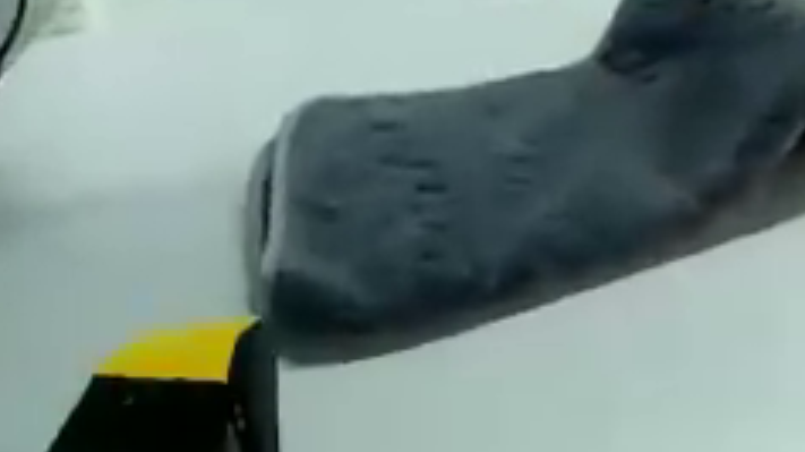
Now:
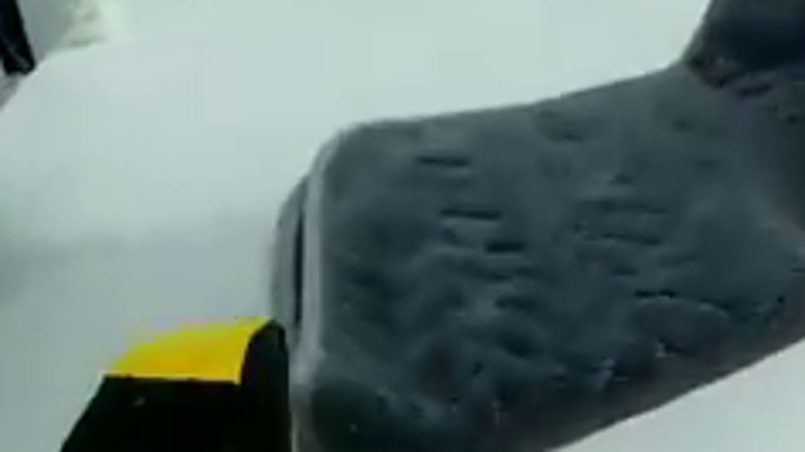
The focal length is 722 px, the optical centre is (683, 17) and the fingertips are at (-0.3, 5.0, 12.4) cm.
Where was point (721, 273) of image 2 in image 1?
[599, 211]
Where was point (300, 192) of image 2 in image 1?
[268, 149]
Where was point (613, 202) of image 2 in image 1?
[521, 157]
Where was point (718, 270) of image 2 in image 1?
[597, 208]
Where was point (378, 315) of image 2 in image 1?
[327, 234]
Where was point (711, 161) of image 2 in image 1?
[604, 130]
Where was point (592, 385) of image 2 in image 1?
[488, 285]
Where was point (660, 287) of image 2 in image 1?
[550, 218]
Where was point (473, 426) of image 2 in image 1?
[397, 312]
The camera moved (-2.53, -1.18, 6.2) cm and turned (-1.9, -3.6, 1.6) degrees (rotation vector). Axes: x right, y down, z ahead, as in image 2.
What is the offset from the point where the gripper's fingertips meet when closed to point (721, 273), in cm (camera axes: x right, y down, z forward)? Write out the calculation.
In image 1: (599, 211)
Lens distortion: small
Without the rotation = (599, 211) rotated by (1.9, 3.6, -1.6) degrees = (650, 186)
Shift in y = 186 - 273 = -87 px
Pixels from centre = 186 - 17 = 169 px
Depth = (focal length * move down - pixels from centre * move ahead) / shift = (722 * (-1.18) - 169 * 6.2) / (-87) = (-851.96 - 1047.8) / (-87) = -1899.76 / (-87) = 21.8 cm
Right of the camera ≈ 1.2 cm
Down from the camera ≈ 8.1 cm
From the fingertips = (right, down, depth) - fingertips = (1.2, 8.1, 21.8) - (-0.3, 5.0, 12.4) = (1.5, 3.1, 9.4) cm
Between the fingers? no
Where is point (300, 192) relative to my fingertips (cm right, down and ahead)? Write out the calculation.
In image 1: (268, 149)
Lens distortion: significant, but it mostly cancels in the depth
Without the rotation = (268, 149) rotated by (1.9, 3.6, -1.6) degrees = (332, 131)
Shift in y = 131 - 192 = -61 px
Pixels from centre = 131 - 17 = 114 px
Depth = (focal length * move down - pixels from centre * move ahead) / shift = (722 * (-1.18) - 114 * 6.2) / (-61) = (-851.96 - 706.8) / (-61) = -1558.76 / (-61) = 25.6 cm
Right of the camera ≈ -15.4 cm
Down from the camera ≈ 7.0 cm
From the fingertips = (right, down, depth) - fingertips = (-15.4, 7.0, 25.6) - (-0.3, 5.0, 12.4) = (-15.1, 2.0, 13.2) cm
Between the fingers? no
